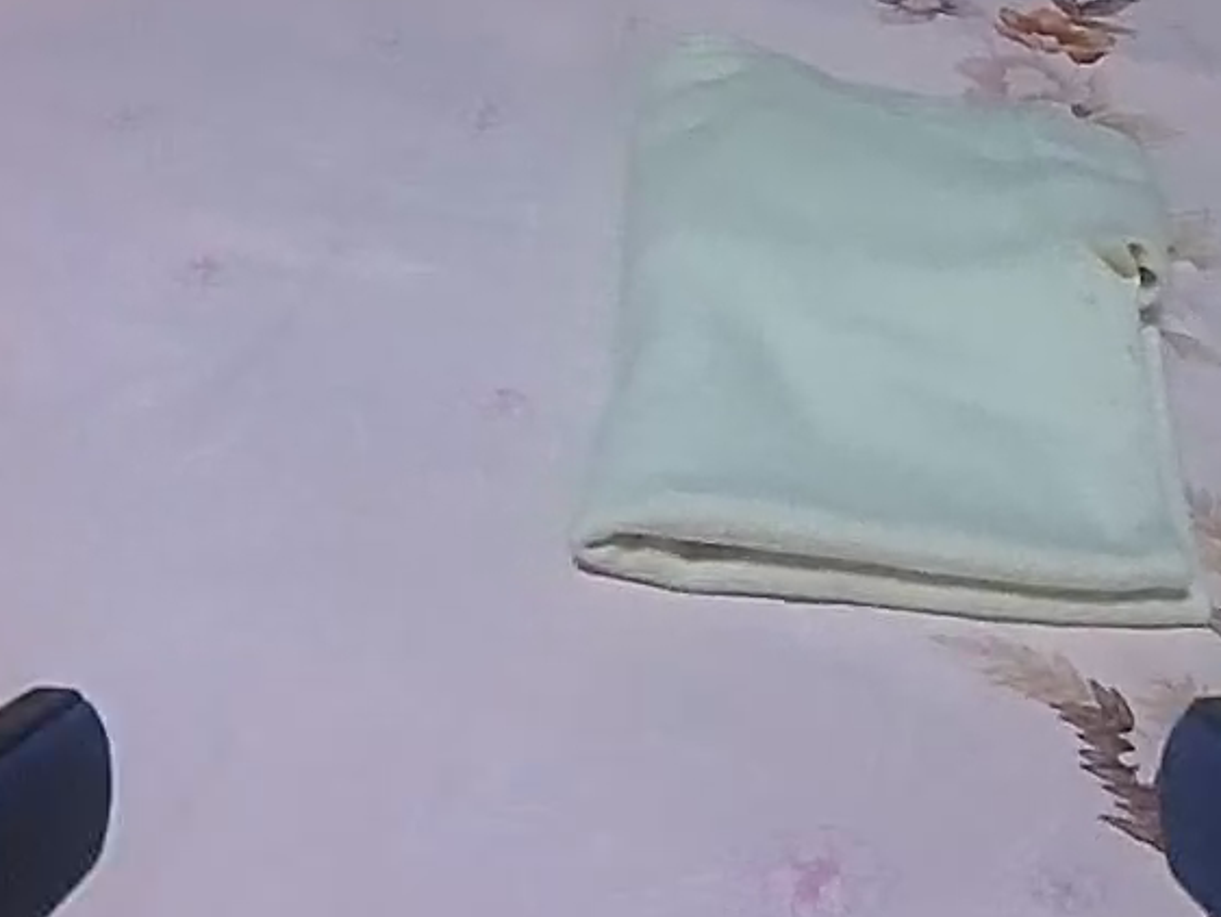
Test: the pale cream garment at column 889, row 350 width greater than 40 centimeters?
no
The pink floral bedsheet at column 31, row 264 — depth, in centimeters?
~54.7 centimeters
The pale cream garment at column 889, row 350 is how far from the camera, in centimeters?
~49.3 centimeters
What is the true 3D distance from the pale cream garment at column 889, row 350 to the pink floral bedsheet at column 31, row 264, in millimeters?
~300 millimeters
